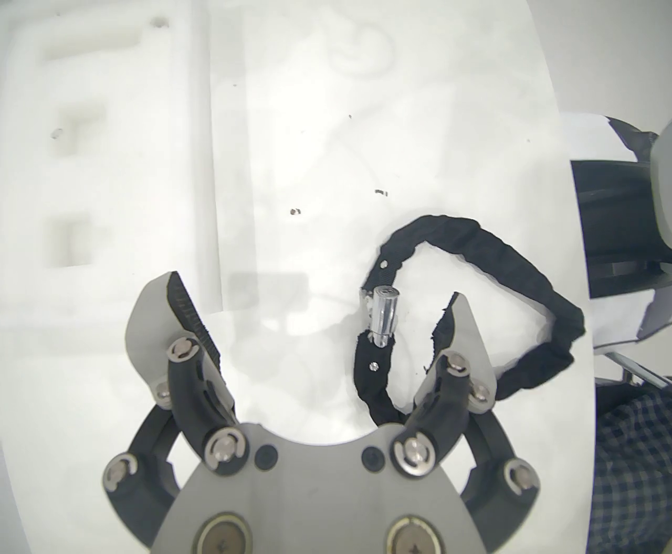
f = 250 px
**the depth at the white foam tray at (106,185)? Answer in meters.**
0.189 m

